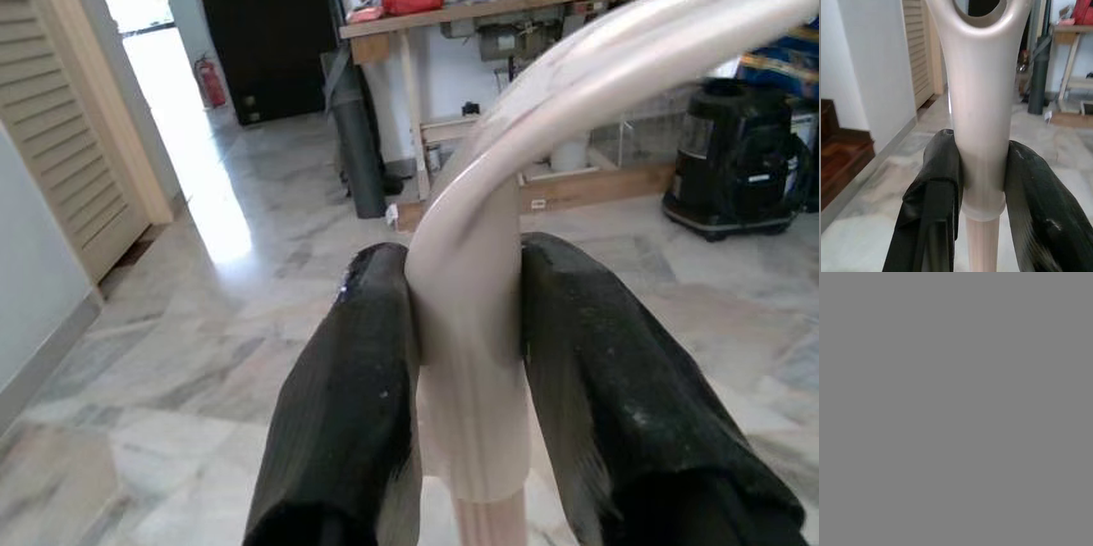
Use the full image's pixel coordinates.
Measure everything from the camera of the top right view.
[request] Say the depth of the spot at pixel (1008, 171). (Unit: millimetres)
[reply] Around 88 millimetres.
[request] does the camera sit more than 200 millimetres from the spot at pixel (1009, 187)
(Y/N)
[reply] N.
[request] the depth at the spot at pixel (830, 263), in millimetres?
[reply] Around 866 millimetres.
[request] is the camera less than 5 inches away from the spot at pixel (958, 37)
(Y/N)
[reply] Y.
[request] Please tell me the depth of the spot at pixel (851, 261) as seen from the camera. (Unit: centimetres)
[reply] Around 86.7 centimetres.
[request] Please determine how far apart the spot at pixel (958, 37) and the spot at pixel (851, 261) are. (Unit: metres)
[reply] Around 1.019 metres.
